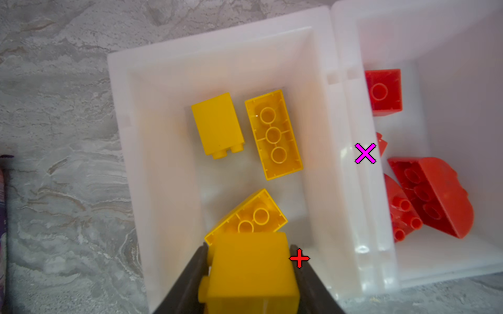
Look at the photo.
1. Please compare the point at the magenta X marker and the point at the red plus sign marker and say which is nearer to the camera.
The point at the red plus sign marker
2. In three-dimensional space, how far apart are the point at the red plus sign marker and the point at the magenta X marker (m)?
0.069 m
